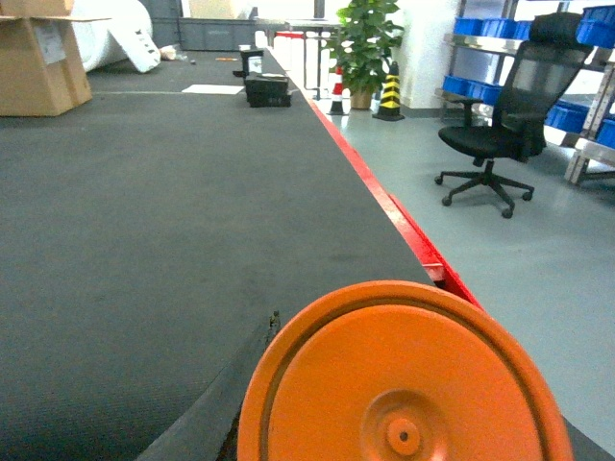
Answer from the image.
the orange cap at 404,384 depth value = 7.2 cm
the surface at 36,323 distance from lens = 40.6 cm
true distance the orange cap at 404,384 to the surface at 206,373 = 33.0 cm
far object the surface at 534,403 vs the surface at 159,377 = the surface at 159,377
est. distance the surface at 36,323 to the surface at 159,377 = 16.3 cm
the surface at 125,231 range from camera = 57.2 cm
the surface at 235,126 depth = 108.9 cm
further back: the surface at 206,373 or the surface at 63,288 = the surface at 63,288
